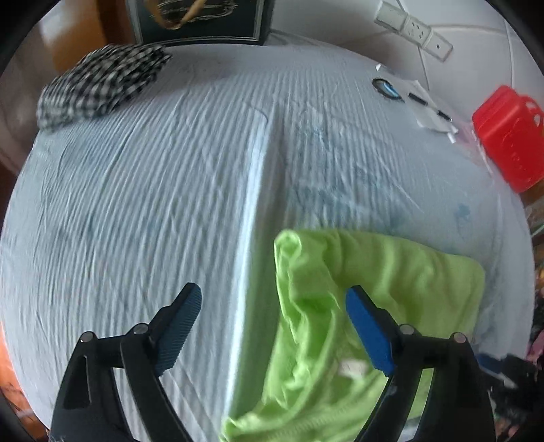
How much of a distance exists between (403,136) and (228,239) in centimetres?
29.4

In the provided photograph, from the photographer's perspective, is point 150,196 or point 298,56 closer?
point 150,196

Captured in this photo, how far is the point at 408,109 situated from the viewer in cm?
28.8

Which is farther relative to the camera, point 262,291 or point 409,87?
point 409,87

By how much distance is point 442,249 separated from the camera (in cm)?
20.1

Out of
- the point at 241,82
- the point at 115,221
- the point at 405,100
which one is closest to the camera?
the point at 115,221

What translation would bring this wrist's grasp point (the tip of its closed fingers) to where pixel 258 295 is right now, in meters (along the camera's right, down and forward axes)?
(-0.011, 0.021, 0.030)

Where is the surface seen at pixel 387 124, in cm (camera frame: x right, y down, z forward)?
(17.4, -15.6, 25.6)

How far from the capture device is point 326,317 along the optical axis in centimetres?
13.3

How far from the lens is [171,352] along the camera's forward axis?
2.65 inches

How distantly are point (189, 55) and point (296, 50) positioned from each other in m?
0.20

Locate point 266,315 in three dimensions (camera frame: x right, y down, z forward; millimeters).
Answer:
(-6, 71, 156)

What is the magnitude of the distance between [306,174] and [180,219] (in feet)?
0.42

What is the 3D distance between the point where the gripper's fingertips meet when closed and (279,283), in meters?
0.02

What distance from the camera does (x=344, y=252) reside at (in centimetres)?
16.1

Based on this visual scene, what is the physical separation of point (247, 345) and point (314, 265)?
8.3 cm

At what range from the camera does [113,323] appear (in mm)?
133

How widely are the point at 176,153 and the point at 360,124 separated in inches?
9.19

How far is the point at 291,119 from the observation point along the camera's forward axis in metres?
0.23

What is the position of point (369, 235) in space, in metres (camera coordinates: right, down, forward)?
(0.086, 0.008, 0.174)

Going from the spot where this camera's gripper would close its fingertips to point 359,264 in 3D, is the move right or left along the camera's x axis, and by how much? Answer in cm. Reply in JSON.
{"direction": "right", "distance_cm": 7.2}

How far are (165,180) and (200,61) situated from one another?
0.25m

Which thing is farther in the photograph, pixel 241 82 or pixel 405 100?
pixel 405 100

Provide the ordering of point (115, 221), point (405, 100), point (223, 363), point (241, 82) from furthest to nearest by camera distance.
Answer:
point (405, 100)
point (241, 82)
point (115, 221)
point (223, 363)

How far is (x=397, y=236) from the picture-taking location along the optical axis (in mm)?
196

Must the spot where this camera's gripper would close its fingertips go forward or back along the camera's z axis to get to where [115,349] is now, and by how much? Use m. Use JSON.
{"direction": "back", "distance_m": 0.078}

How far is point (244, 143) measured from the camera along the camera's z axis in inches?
8.10
